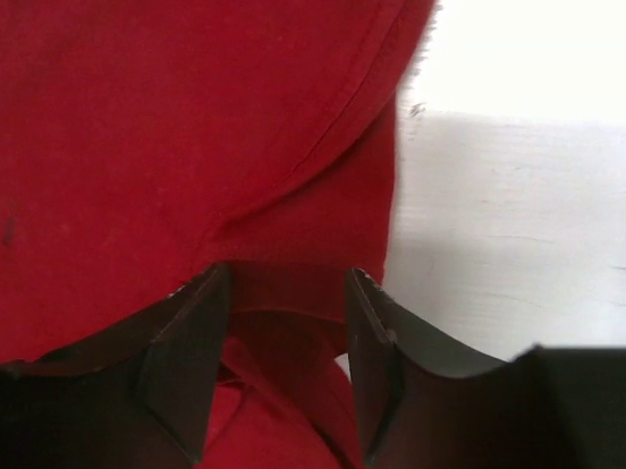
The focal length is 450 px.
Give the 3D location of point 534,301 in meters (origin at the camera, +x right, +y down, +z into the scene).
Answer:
(0.084, 0.025, 0.169)

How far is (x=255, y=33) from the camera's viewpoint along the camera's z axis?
0.532ft

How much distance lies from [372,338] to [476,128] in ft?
0.322

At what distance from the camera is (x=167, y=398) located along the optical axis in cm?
8.4

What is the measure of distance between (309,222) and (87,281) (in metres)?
0.121

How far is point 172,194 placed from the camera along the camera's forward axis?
0.189m

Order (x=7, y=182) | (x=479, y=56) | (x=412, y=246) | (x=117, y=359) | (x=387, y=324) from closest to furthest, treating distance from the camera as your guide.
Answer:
(x=117, y=359)
(x=387, y=324)
(x=479, y=56)
(x=412, y=246)
(x=7, y=182)

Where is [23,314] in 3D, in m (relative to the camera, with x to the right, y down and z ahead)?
(-0.154, 0.043, 0.231)

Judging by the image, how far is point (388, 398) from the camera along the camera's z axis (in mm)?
76

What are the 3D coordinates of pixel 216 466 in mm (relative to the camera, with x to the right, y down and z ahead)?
(-44, 106, 201)

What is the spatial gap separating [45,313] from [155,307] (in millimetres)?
161

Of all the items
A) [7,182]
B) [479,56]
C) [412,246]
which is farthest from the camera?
[7,182]

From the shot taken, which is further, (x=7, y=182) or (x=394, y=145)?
(x=7, y=182)

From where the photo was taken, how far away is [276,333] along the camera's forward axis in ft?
0.567

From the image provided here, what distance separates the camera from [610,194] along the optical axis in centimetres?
15.2

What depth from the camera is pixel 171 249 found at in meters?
0.196

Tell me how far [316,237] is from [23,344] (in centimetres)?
18.5

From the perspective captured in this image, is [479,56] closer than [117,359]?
No

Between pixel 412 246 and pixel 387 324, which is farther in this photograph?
pixel 412 246

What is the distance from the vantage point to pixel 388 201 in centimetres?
16.5

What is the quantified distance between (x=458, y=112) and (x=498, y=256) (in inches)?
2.18

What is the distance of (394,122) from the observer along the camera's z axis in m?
0.159

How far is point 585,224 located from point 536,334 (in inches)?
1.80
